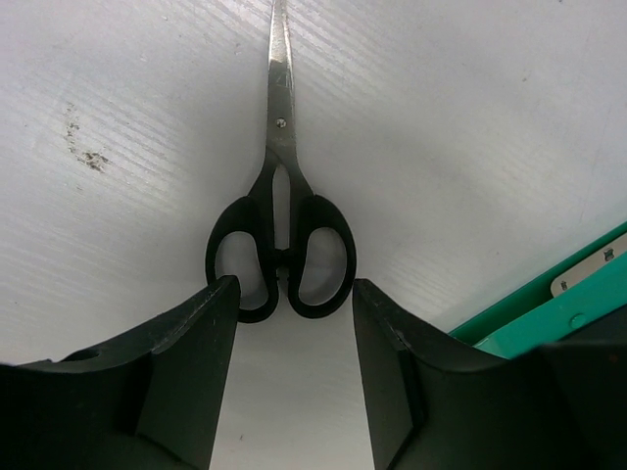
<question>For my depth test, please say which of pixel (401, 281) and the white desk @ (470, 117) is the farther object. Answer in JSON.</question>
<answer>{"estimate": "pixel (401, 281)"}</answer>
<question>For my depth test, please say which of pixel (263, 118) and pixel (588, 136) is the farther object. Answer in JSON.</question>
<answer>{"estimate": "pixel (588, 136)"}</answer>
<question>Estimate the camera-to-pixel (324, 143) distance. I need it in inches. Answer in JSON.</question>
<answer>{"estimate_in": 5}</answer>
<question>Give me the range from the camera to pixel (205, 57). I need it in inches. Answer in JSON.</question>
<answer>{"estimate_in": 5}</answer>
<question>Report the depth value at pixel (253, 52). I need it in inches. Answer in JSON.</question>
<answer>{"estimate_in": 5}</answer>
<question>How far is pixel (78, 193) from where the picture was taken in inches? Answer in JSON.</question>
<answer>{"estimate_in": 5}</answer>
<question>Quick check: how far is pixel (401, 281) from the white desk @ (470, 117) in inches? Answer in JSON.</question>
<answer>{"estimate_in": 3}</answer>
